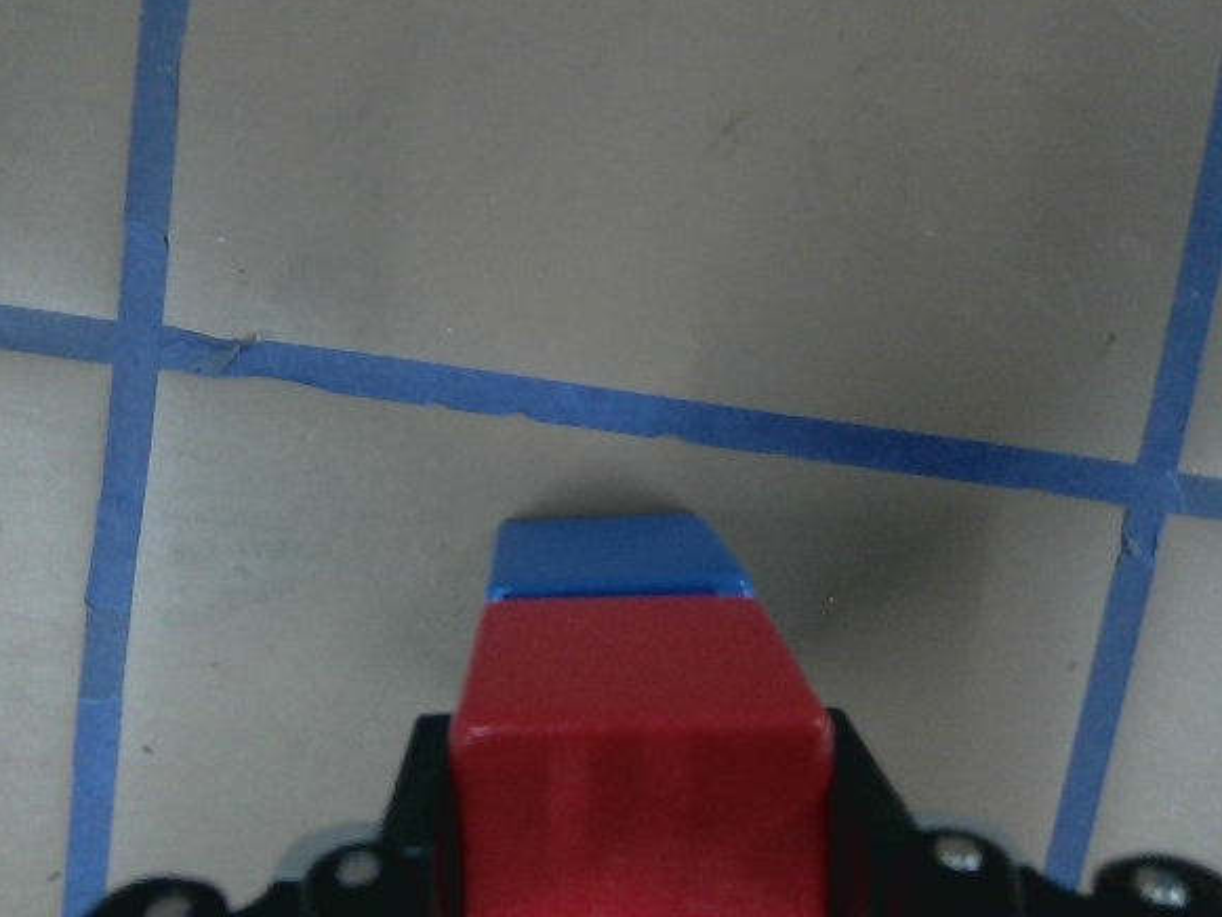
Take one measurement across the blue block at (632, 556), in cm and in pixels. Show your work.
Physical span ≈ 4.7 cm
Opposite edges: (494, 559), (732, 555)
Apparent span = √((732 − 494)² + (559 − 555)²) = 238 px
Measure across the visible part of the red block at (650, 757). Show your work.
Physical span ≈ 4.9 cm
Opposite edges: (453, 757), (831, 757)
Apparent span = 831 − 453 = 378 px
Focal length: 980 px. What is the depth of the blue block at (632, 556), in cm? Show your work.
Distance = focal length × physical span / apparent span = 980 × 4.7 / 238 = 19.4 cm
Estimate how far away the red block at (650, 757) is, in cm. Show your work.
Distance = focal length × physical span / apparent span = 980 × 4.9 / 378 = 12.7 cm
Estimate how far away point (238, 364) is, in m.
0.22
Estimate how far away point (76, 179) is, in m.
0.21
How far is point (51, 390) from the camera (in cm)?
21.9
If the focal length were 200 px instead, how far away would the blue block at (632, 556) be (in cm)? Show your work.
Distance = focal length × physical span / apparent span = 200 × 4.7 / 238 = 3.9 cm
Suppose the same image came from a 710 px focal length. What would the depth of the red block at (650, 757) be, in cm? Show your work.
Distance = focal length × physical span / apparent span = 710 × 4.9 / 378 = 9.2 cm
